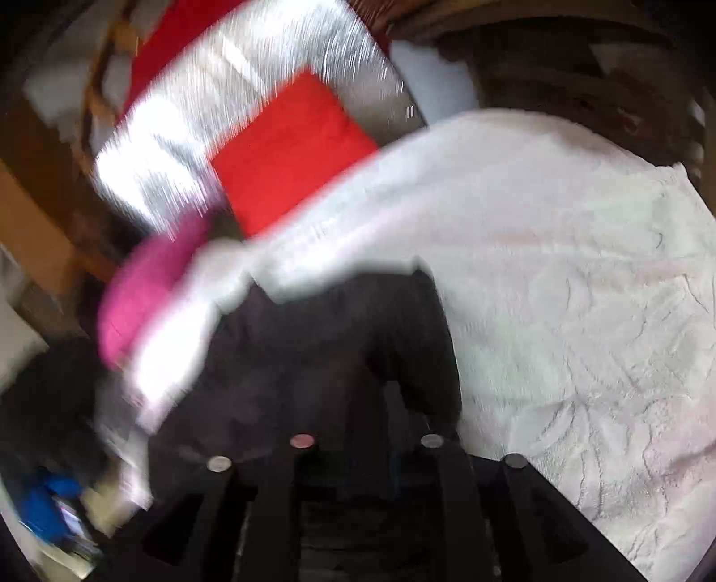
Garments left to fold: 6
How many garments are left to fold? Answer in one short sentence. There are 6 garments left to fold.
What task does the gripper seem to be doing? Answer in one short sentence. It seems to be handling or folding a piece of dark clothing on a bed.
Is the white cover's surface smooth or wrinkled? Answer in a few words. Wrinkled and bumpy
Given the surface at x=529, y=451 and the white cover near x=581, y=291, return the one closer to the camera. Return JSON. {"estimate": "surface at x=529, y=451"}
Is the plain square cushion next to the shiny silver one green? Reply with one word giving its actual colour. Red
